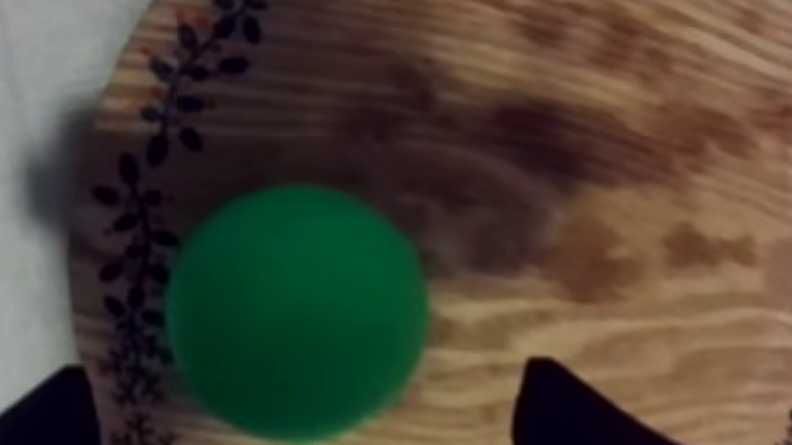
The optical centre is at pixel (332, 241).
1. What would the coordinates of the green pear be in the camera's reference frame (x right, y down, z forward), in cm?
(-0.8, 1.5, 14.2)
